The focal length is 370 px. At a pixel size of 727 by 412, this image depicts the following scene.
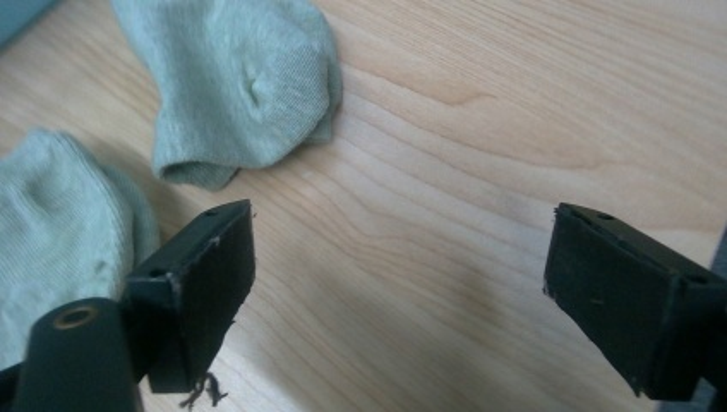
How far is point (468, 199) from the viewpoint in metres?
0.134

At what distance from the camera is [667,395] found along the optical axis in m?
0.064

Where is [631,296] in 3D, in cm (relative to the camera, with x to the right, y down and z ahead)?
(5.0, 1.7, 6.9)

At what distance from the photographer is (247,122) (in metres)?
0.131

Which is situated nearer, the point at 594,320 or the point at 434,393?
the point at 594,320

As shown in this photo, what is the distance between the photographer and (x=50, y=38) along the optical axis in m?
0.167

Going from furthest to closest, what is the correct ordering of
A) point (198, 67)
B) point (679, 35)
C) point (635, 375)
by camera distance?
point (679, 35) → point (198, 67) → point (635, 375)

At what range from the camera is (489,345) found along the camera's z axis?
0.117 m

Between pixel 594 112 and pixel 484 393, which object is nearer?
pixel 484 393

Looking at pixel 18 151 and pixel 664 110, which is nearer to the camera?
pixel 18 151

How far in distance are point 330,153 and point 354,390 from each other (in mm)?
82

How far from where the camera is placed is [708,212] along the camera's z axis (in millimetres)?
128

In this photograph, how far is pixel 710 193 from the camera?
0.429 ft

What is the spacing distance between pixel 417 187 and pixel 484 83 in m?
0.054

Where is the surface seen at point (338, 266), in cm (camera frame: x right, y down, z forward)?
(-0.8, 2.1, 12.7)

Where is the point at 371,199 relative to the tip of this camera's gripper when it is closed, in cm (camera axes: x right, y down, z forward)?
(-0.6, -0.9, 2.3)

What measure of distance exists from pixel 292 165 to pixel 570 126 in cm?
10.7

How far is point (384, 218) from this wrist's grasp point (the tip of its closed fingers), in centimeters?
2.0

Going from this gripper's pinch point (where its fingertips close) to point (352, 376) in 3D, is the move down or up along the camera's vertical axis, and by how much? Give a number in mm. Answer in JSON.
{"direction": "down", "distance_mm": 46}

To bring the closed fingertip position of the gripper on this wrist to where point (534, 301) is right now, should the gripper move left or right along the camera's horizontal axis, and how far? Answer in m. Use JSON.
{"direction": "right", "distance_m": 0.047}

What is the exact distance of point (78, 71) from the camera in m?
0.160

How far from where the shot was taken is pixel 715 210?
128 mm

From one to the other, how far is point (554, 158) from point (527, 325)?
6.2 cm

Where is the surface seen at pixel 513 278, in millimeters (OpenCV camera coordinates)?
(50, 24, 123)

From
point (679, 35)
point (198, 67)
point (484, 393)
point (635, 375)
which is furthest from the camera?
point (679, 35)

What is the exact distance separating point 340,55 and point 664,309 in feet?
0.457

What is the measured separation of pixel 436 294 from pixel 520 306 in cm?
2.7
